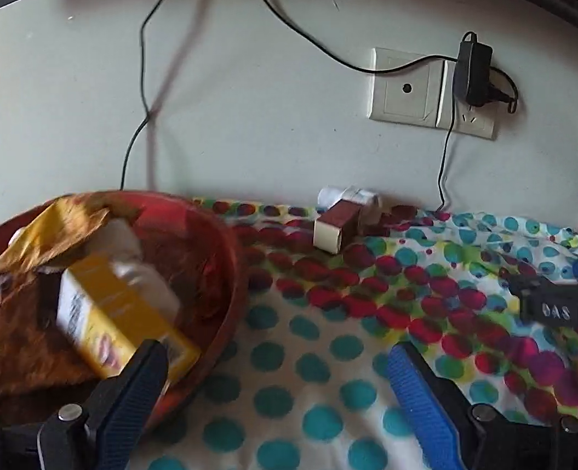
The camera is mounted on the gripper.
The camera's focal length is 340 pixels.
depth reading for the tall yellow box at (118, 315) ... 15.7 cm
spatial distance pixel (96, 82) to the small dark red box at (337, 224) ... 34.0 cm
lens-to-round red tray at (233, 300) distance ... 21.8 cm
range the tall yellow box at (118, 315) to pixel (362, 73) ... 33.9 cm
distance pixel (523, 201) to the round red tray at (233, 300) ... 44.7 cm
